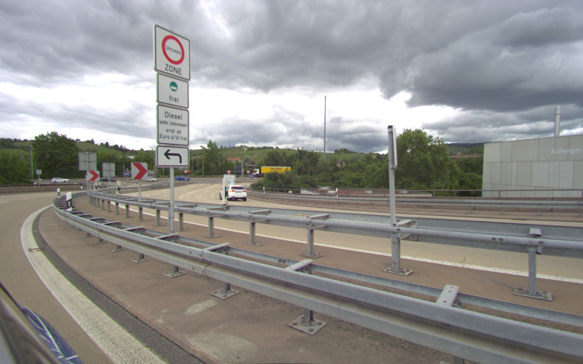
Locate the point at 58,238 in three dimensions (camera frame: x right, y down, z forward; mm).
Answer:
(-6076, 1494, 8049)

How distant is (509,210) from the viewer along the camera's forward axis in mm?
14557

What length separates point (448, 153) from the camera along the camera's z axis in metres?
59.1

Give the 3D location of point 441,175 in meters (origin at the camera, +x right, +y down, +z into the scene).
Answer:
(30.21, -1.00, 59.35)

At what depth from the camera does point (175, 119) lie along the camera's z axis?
6.07 m

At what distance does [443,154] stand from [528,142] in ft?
45.9

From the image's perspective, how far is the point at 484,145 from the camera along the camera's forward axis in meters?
64.5

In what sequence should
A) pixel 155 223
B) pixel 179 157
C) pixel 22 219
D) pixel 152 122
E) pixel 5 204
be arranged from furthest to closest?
1. pixel 5 204
2. pixel 22 219
3. pixel 155 223
4. pixel 179 157
5. pixel 152 122

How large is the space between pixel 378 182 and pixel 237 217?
2383 inches

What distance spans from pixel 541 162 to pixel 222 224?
63.4 meters

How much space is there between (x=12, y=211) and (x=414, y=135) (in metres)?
62.4

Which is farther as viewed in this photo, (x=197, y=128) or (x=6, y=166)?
(x=6, y=166)

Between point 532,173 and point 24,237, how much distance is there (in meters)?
68.8

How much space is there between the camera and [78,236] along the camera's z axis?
8363 mm

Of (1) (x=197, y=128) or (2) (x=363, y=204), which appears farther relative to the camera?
(2) (x=363, y=204)

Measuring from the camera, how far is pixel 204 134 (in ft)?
21.1

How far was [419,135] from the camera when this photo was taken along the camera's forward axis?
2313 inches

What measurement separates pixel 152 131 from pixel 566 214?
1637 centimetres

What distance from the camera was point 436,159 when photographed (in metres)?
58.1

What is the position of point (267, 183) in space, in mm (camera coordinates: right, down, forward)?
(-4351, 448, 68578)

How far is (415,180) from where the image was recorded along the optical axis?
7039cm

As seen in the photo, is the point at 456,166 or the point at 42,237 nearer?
the point at 42,237

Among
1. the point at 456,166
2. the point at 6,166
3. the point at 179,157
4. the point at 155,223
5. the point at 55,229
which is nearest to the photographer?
the point at 179,157
